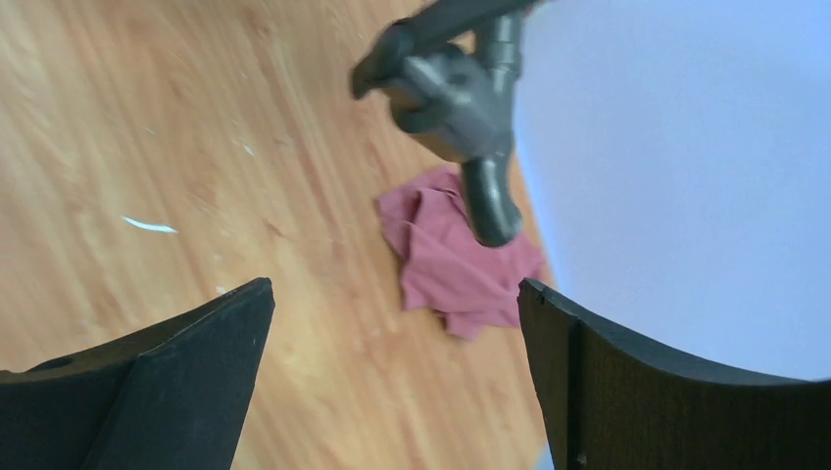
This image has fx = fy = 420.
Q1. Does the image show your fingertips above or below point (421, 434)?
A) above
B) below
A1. A

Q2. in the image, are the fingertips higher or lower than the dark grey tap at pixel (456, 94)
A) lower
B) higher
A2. A

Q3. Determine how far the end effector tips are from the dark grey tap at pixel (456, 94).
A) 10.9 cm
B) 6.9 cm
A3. B

